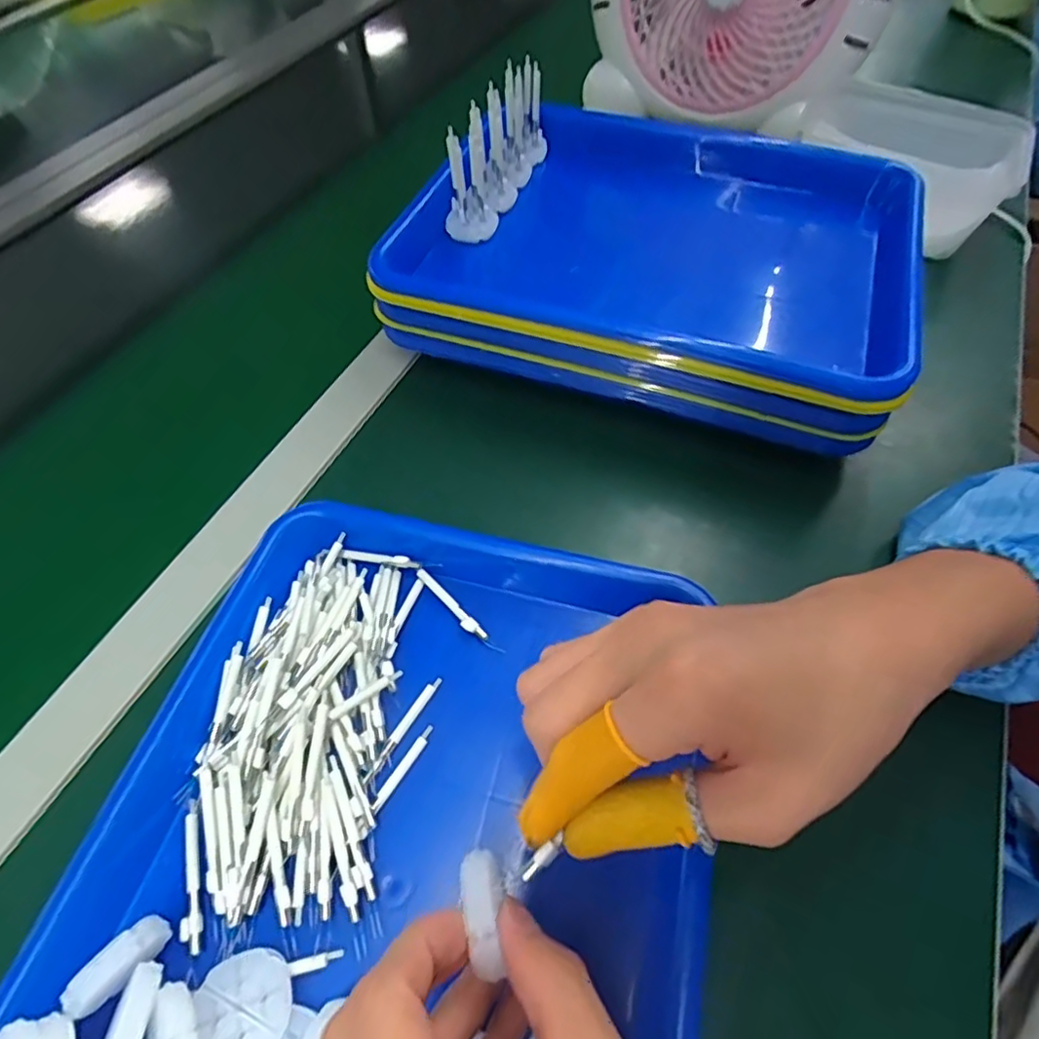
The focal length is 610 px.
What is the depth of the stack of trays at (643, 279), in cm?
42.3
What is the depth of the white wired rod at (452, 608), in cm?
32.4
